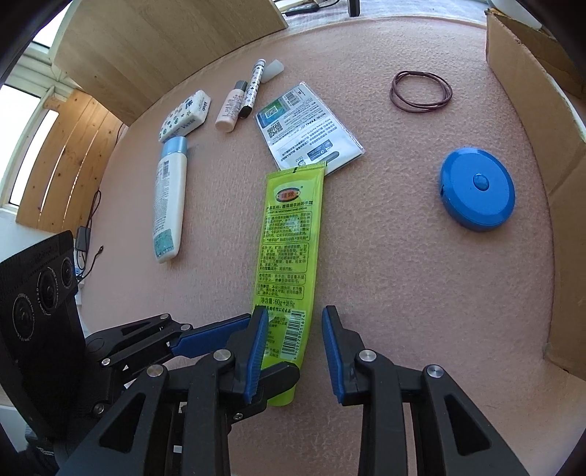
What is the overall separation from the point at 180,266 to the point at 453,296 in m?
0.221

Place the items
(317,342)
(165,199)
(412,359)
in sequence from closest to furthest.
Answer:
(412,359)
(317,342)
(165,199)

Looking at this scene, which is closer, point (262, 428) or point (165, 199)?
point (262, 428)

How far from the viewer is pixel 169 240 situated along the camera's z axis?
18.4 centimetres

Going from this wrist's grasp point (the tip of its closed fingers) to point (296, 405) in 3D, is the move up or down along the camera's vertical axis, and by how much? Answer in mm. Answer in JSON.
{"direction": "down", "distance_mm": 63}

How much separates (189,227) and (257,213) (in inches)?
3.28

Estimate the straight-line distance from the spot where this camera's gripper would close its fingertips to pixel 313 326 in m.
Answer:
0.013

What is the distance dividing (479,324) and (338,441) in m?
0.111

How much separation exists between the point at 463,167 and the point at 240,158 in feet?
0.574

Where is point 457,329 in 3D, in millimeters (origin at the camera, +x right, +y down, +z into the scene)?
(88, 40, 94)

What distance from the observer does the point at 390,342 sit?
0.110m

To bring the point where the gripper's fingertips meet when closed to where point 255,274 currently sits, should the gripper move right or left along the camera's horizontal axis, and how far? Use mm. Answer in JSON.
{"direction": "left", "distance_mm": 28}

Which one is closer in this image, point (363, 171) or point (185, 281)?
point (363, 171)

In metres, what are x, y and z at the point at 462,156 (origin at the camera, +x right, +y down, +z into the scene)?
(0.097, -0.056, 0.094)

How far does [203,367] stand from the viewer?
7.0 cm

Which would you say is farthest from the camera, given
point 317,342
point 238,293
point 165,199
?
point 165,199

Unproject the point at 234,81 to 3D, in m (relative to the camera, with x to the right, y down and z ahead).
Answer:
(-0.079, -0.232, 0.230)

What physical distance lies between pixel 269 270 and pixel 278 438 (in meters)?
0.126

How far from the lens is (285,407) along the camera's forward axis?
0.129m

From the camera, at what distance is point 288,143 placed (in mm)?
156

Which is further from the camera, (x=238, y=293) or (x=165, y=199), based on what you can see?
(x=165, y=199)

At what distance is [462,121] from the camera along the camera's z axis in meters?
0.105

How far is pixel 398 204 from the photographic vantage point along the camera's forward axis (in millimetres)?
121

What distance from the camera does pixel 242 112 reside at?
18.7cm

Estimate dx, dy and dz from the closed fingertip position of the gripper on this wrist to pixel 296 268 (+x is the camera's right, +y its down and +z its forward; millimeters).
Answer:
(0, -28, -1)

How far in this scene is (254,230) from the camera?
0.538 feet

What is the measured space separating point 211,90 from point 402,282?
13.49 inches
